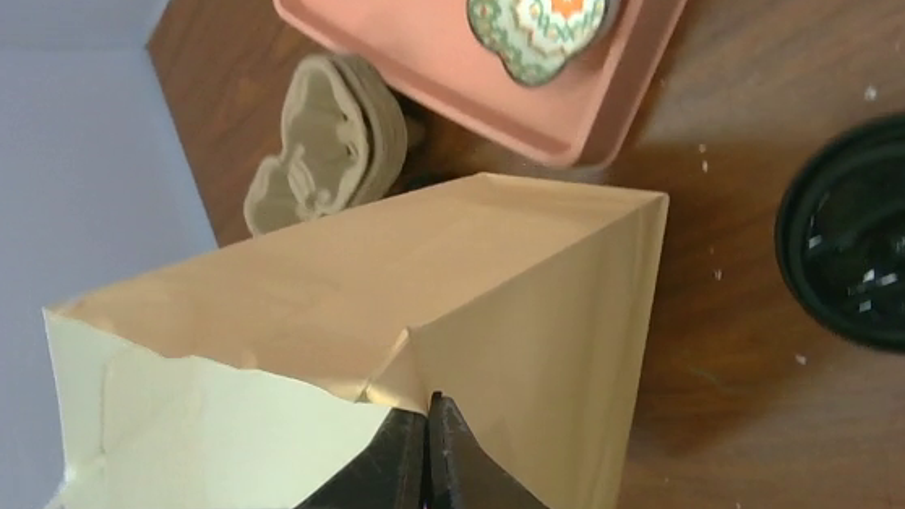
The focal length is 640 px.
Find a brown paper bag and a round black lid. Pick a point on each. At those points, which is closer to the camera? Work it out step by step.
Brown paper bag: at (488, 290), depth ≈ 18.7 cm
Round black lid: at (860, 214), depth ≈ 22.3 cm
Depths: 18.7 < 22.3
Answer: brown paper bag
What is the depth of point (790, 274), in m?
0.25
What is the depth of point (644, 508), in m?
0.46
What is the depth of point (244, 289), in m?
0.20
